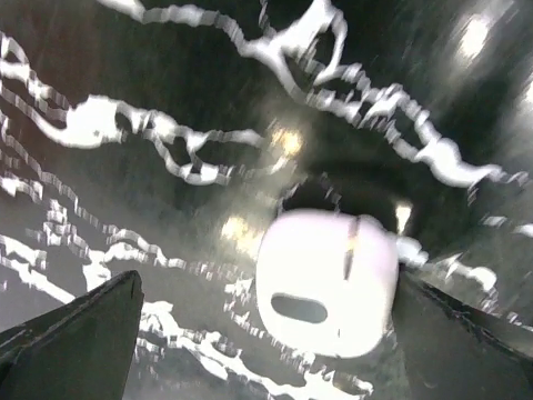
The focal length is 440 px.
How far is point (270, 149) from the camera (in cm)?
13.6
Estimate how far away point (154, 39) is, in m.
0.125
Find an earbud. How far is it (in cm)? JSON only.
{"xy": [329, 282], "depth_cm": 12.8}
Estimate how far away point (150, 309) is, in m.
0.198
